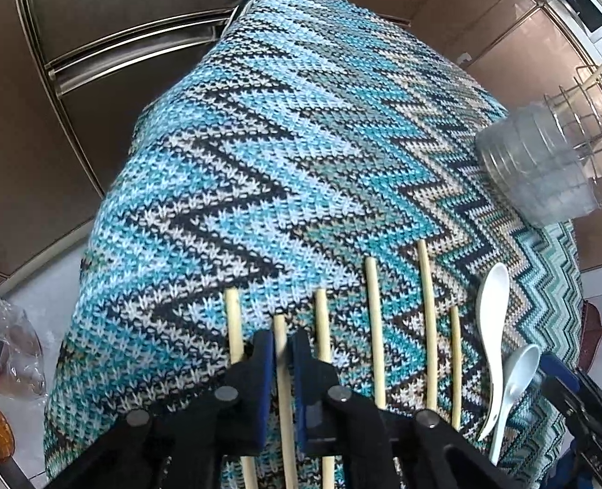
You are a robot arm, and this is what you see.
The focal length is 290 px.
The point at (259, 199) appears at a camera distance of one hundred thirty-four millimetres.
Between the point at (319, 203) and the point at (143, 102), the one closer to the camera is the point at (319, 203).
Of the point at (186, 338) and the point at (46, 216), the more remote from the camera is the point at (46, 216).
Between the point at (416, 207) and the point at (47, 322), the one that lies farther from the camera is the point at (47, 322).
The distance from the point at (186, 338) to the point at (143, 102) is two hundred ninety-five millimetres.
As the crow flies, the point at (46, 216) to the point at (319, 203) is four hundred twenty-five millimetres.
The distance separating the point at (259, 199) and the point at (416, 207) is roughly one hundred one millimetres.
